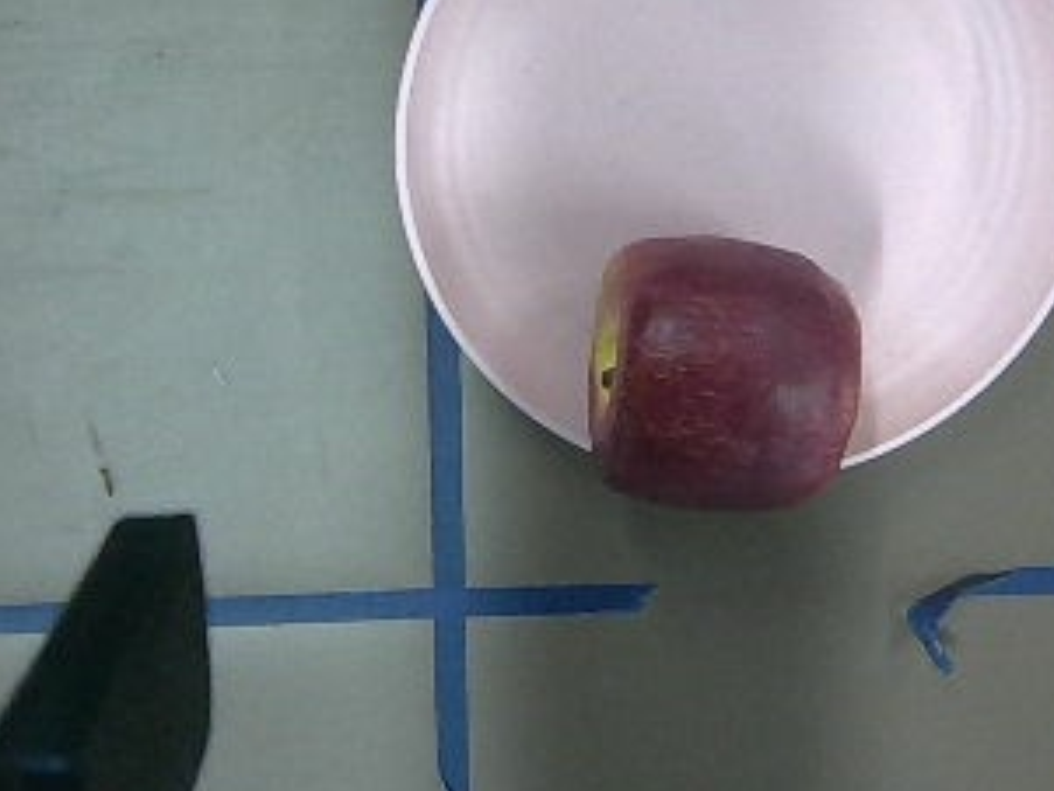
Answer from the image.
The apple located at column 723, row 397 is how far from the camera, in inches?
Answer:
about 16.2 in
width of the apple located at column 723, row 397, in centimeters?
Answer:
about 7.2 cm
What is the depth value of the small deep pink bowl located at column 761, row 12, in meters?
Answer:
about 0.472 m
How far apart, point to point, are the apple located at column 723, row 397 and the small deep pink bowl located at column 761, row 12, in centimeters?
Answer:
about 12.0 cm
